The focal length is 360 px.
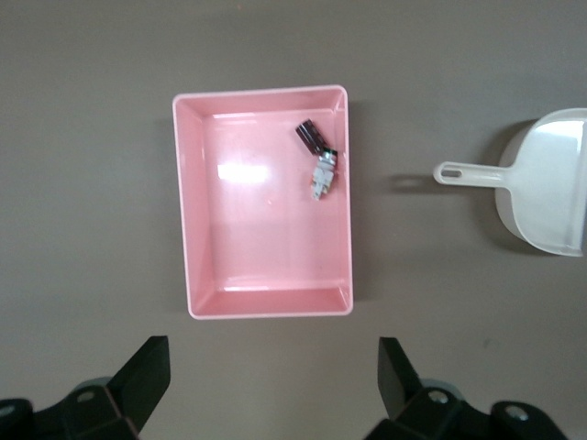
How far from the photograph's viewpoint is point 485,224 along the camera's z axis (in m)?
0.598

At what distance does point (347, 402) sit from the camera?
2.078 feet

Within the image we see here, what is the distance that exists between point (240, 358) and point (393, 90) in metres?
0.530

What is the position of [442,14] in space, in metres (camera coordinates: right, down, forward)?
(0.236, -0.338, 0.568)

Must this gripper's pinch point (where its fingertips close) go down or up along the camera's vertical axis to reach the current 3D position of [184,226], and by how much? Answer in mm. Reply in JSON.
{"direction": "up", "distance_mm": 58}

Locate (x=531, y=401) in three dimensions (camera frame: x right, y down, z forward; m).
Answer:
(0.416, 0.315, 0.624)

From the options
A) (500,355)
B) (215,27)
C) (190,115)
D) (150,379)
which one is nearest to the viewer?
(150,379)

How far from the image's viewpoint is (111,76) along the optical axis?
23.25 inches

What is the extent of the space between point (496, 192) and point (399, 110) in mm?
211

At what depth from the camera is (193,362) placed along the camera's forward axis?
2.081ft

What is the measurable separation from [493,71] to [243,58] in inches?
16.13

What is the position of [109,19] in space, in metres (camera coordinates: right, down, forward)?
(-0.309, -0.338, 0.582)

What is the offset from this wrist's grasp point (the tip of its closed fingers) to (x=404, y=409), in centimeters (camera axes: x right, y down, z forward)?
(4.1, -0.9, -6.3)

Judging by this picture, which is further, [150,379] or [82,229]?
[82,229]

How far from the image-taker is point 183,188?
51.2cm

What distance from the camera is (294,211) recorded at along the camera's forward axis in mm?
604

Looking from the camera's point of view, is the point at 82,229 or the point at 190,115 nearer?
the point at 190,115

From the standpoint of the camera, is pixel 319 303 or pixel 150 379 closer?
pixel 150 379

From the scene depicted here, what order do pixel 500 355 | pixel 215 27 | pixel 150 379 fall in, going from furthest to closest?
pixel 500 355 → pixel 215 27 → pixel 150 379

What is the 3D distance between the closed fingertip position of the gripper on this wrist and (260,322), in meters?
0.476

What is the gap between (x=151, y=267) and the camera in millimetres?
619

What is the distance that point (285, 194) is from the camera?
0.602 meters

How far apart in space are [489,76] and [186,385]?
2.437ft

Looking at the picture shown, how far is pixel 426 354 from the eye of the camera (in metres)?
0.621

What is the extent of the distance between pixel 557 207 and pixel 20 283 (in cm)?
93.8

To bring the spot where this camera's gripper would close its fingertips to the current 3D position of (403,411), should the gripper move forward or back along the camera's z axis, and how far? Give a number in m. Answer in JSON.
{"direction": "back", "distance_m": 0.065}

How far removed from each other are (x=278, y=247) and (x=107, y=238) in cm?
29.9
